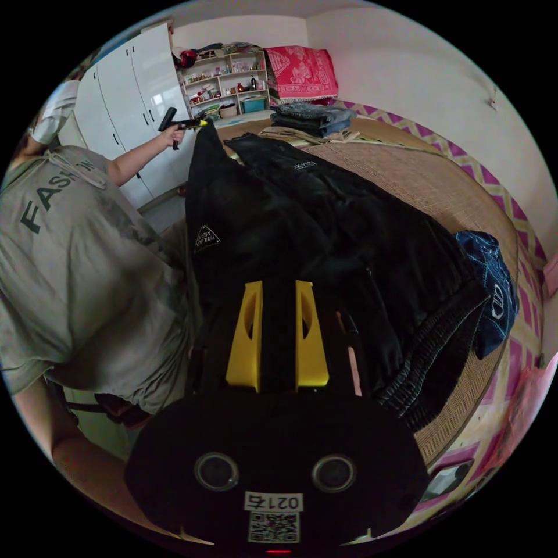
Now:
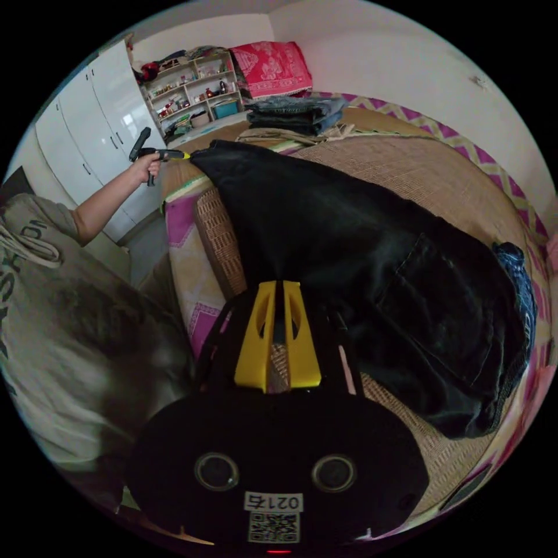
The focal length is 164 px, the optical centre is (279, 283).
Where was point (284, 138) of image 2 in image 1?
[297, 137]
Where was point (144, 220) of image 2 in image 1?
[162, 195]
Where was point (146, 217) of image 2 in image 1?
[164, 193]
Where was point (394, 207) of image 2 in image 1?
[365, 187]
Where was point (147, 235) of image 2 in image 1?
[163, 210]
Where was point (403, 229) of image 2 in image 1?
[365, 198]
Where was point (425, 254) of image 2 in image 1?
[378, 212]
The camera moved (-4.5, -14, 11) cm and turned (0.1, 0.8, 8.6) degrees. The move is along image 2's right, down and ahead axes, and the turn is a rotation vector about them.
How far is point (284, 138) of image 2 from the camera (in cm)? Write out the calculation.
Same point in image 1: (297, 137)
Lens distortion: too large to triangulate
Depth: about 48.2 cm
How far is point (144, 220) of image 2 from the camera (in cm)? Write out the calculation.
Same point in image 1: (162, 195)
Lens distortion: too large to triangulate
Depth: about 190.3 cm
